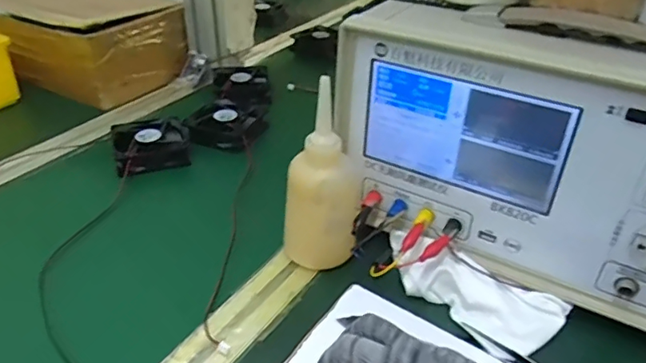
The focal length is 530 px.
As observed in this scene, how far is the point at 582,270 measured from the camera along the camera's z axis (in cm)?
50.1

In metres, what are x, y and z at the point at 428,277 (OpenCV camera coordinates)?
(0.085, 0.077, 0.429)

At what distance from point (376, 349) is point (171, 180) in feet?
1.227

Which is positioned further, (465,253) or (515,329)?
(465,253)

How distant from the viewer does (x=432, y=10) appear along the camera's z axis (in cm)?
44.4

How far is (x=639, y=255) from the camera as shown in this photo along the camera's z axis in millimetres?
379

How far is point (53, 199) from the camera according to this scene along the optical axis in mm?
586

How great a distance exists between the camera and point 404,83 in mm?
417

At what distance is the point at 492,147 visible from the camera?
40.2 centimetres

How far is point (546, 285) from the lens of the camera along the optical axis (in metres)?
0.426

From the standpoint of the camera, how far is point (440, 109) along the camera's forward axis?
16.18 inches

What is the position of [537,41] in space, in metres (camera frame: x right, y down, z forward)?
(0.156, -0.101, 0.387)

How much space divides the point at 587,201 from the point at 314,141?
259mm

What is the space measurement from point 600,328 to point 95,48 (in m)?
0.616

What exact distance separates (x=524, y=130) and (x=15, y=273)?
50.4cm

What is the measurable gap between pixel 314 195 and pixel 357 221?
54 mm

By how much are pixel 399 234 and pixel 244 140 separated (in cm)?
24.3

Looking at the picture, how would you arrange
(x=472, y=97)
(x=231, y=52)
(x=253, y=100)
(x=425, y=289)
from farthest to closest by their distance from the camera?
(x=231, y=52), (x=253, y=100), (x=425, y=289), (x=472, y=97)

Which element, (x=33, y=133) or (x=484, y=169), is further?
(x=33, y=133)

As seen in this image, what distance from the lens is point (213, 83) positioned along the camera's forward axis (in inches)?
28.72

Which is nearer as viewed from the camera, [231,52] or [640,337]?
[640,337]

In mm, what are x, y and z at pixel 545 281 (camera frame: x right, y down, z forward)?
(178, 80, 426)

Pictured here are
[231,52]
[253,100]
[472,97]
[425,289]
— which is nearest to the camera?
[472,97]
